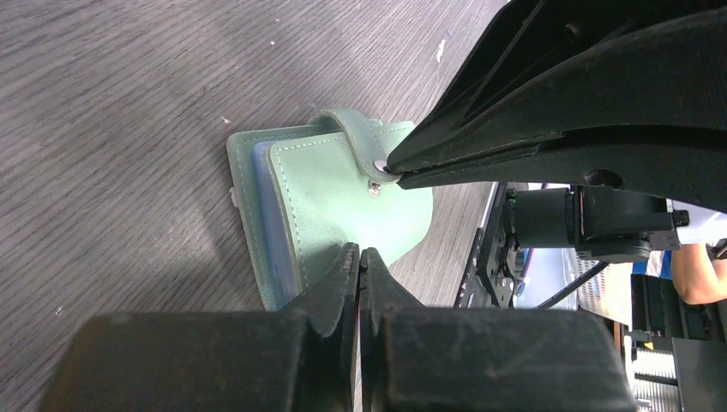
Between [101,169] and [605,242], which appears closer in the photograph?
[101,169]

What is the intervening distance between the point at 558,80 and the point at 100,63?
0.123 meters

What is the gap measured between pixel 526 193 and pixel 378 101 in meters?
0.240

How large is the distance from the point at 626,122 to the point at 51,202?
5.54 inches

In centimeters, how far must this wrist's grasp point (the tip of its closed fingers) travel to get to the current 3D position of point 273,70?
8.4

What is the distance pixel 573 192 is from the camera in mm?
369

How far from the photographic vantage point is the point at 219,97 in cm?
13.4

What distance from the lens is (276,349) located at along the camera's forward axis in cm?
3.2

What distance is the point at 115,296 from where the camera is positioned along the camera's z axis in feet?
0.340

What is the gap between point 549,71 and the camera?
89mm

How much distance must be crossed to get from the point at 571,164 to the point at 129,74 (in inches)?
5.22

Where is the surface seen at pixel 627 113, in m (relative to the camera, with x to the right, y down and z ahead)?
(0.059, -0.021, 0.081)

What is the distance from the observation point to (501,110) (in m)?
0.105

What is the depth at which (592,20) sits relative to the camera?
9.8cm

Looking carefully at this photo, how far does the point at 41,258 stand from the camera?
0.091 m

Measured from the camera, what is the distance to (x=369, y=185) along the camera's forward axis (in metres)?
0.159

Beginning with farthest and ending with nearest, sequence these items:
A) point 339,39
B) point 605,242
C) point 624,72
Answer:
1. point 605,242
2. point 339,39
3. point 624,72

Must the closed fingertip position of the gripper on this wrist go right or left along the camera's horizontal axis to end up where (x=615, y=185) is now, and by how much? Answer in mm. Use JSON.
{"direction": "right", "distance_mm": 73}

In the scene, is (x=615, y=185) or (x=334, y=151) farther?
(x=334, y=151)

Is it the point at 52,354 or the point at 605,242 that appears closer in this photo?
the point at 52,354

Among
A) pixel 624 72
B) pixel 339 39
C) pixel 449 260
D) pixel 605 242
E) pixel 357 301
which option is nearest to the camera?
pixel 624 72

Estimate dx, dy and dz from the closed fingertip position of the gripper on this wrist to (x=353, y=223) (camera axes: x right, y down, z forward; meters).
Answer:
(-0.001, -0.012, 0.001)

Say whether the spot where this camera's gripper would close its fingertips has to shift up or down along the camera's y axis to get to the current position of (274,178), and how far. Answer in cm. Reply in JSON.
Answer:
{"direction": "up", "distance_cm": 2.8}

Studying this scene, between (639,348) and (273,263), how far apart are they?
3.600 m

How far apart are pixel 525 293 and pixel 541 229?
0.432 feet

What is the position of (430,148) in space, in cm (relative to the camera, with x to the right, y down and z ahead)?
(2.4, -2.2, 13.4)

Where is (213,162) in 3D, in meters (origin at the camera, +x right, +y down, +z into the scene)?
(-0.053, -0.016, 0.131)
